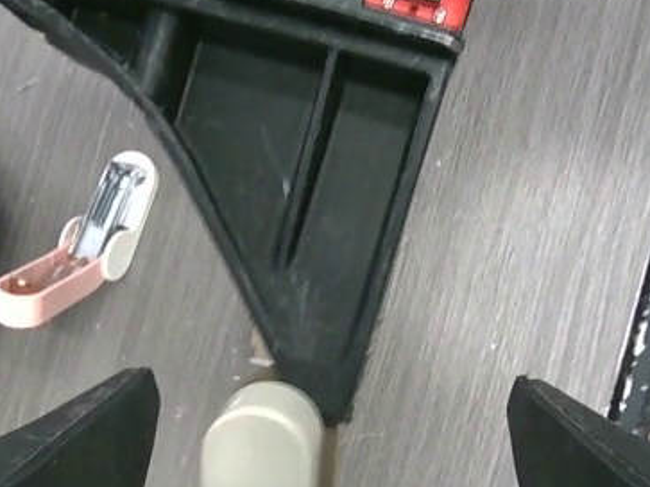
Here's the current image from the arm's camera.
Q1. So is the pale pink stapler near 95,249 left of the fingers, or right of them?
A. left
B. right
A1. A

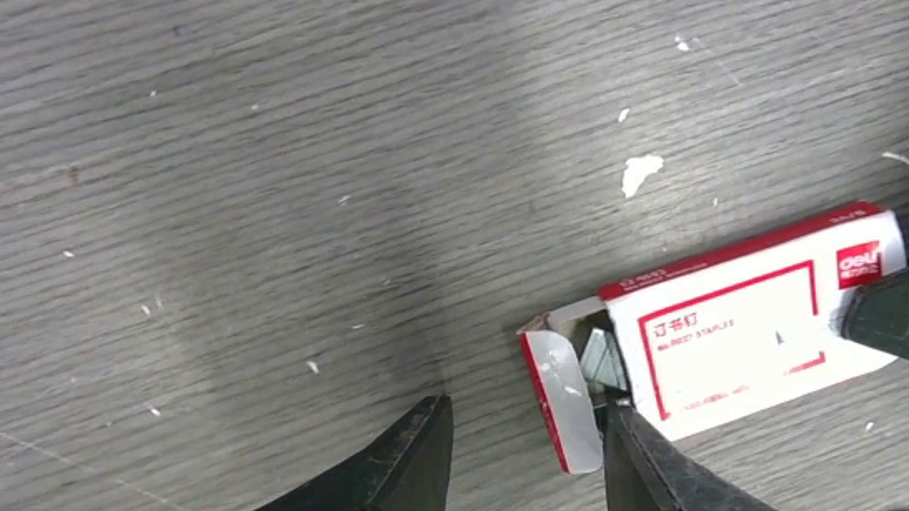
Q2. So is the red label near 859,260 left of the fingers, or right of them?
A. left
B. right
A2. B

